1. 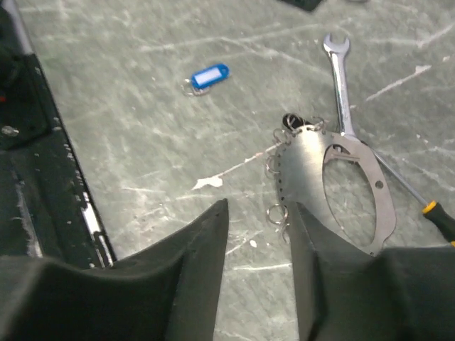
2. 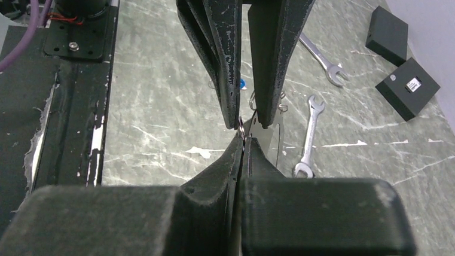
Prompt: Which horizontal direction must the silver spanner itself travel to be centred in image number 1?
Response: left

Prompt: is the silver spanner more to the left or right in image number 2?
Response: right

